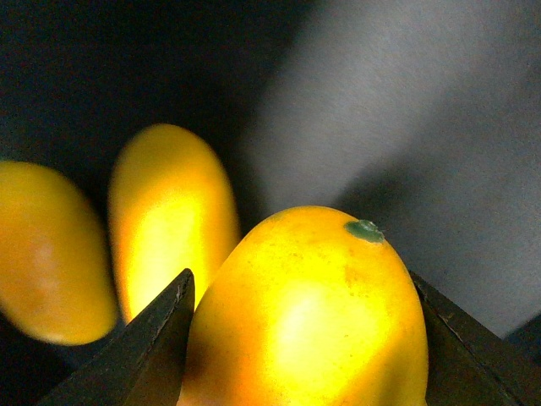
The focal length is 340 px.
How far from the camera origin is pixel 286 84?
0.505 feet

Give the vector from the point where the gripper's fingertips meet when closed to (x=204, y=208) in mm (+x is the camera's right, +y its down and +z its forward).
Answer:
(-35, -22, 35)

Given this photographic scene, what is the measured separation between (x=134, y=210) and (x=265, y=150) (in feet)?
0.220

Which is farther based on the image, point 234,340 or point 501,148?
point 501,148

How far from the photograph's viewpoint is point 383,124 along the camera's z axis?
145 mm

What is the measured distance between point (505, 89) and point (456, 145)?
2.6 cm

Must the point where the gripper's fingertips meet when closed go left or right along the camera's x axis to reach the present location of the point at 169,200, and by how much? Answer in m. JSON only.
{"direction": "left", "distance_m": 0.048}

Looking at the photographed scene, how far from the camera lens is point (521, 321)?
14.6cm

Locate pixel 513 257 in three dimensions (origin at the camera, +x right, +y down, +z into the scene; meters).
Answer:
(0.102, 0.021, 0.140)

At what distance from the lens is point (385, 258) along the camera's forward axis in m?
0.080

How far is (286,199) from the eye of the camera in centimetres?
16.7

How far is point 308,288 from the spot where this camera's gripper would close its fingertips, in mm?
28

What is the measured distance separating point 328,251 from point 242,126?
4.16 inches

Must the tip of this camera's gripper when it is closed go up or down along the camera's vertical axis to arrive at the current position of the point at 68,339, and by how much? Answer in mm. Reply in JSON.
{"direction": "down", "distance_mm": 44}

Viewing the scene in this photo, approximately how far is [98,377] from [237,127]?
0.128m

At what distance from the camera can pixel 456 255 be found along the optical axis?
0.148 m

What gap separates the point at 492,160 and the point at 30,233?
199 millimetres

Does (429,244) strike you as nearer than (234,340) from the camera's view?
No

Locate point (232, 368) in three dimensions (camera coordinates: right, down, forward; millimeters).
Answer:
(-9, 36, 74)

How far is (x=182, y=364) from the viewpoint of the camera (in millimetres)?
84

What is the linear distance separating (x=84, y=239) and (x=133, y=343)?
0.116 m

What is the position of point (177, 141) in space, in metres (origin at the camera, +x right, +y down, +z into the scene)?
(-0.039, -0.027, 0.140)

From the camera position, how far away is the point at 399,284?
0.255ft

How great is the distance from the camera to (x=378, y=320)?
0.235ft

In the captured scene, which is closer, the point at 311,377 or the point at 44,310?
the point at 311,377
